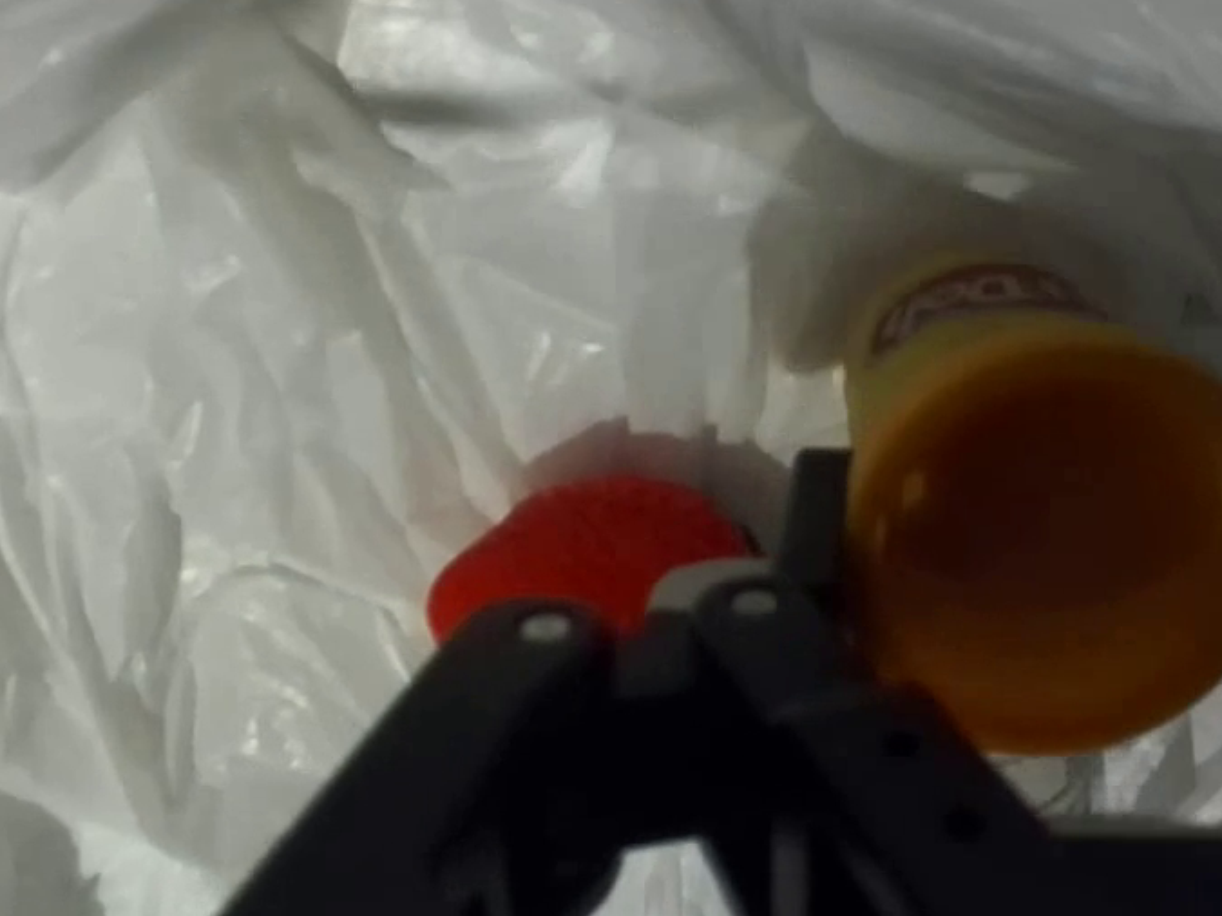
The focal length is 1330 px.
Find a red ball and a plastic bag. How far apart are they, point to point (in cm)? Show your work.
Red ball: at (600, 533), depth ~ 18.8 cm
Plastic bag: at (375, 58), depth ~ 18.2 cm
Offset in the image plane ~ 7.2 cm
Depth offset = 18.8 - 18.2 = 0.6 cm
Straight-line distance = sqrt(offset in the image plane**2 + depth offset**2) = sqrt(7.2**2 + 0.6**2) = 7.2 cm
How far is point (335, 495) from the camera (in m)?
0.205
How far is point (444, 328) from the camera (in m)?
0.196
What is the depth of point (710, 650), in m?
0.119
